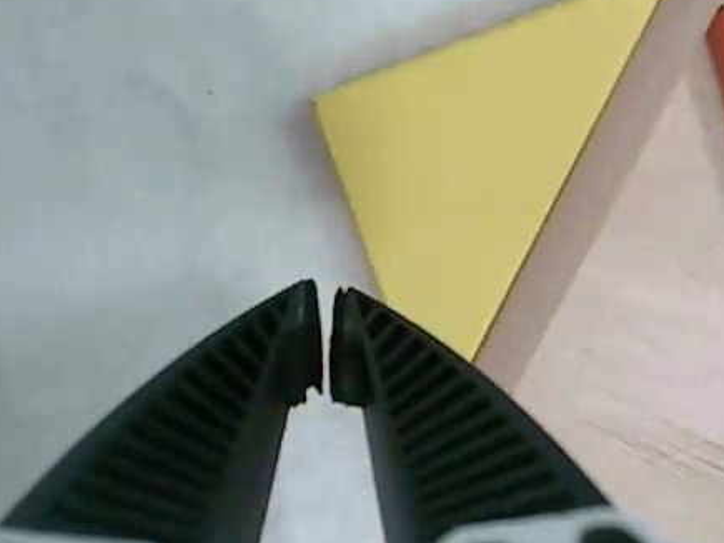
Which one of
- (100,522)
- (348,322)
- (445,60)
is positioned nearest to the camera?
(100,522)

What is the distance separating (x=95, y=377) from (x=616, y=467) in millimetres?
112

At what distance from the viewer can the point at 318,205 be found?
155mm

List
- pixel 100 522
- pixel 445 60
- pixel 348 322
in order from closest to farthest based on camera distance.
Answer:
pixel 100 522 → pixel 348 322 → pixel 445 60

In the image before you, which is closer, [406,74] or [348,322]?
[348,322]

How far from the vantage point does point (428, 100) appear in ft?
0.484

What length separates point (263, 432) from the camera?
4.18 inches

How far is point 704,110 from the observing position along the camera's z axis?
0.469 ft

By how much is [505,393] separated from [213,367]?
1.65 inches

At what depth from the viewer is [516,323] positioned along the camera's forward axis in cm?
15.3

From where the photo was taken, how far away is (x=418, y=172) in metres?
0.150

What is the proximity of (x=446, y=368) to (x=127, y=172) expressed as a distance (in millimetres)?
83

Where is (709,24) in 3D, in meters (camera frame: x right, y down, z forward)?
(0.066, -0.047, 0.140)

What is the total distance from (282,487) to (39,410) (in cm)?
5.5

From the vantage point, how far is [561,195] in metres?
0.148

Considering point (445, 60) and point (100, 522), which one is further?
point (445, 60)

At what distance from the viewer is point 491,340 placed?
155 millimetres

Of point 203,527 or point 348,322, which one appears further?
point 348,322

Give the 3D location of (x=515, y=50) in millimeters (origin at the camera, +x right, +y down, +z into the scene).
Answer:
(30, -43, 145)

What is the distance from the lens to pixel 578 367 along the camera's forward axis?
0.155m

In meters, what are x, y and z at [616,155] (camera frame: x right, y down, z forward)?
(0.050, -0.023, 0.145)

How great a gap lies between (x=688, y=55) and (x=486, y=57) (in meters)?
0.038

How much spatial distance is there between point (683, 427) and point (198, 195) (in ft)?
0.368
